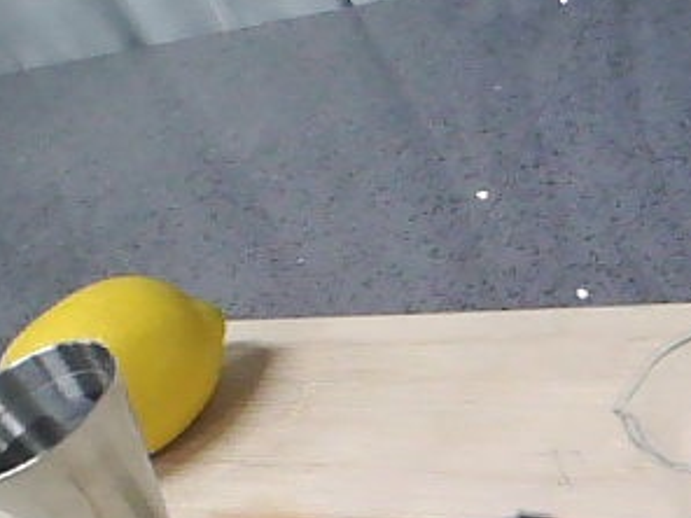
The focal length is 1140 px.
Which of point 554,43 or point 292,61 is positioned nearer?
point 554,43

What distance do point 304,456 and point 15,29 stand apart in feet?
2.079

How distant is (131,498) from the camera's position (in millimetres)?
293

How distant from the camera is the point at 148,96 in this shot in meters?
0.817

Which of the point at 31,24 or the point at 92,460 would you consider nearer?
the point at 92,460

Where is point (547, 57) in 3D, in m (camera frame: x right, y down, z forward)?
(0.108, -0.109, 0.610)

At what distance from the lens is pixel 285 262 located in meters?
0.564

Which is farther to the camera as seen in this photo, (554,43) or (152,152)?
(152,152)

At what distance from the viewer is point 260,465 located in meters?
0.421

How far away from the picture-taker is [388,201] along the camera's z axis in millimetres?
564

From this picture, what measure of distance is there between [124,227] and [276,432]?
273 mm

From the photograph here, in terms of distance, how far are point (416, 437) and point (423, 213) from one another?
0.170 m

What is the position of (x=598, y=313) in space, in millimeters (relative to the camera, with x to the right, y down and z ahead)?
(90, 19, 398)

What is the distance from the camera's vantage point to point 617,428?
35.3 centimetres

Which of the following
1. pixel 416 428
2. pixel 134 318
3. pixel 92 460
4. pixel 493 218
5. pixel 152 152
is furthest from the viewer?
pixel 152 152

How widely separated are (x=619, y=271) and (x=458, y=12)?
308 millimetres

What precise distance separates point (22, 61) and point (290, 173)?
41.9cm

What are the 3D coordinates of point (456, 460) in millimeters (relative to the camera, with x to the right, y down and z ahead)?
(36, 67, 376)

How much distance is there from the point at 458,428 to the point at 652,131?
19.6cm

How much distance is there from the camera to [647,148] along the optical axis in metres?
0.500

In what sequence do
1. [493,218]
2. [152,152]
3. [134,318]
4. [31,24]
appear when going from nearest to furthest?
1. [134,318]
2. [493,218]
3. [152,152]
4. [31,24]

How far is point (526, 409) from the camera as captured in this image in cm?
37.9

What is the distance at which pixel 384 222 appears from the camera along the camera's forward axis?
0.550 metres
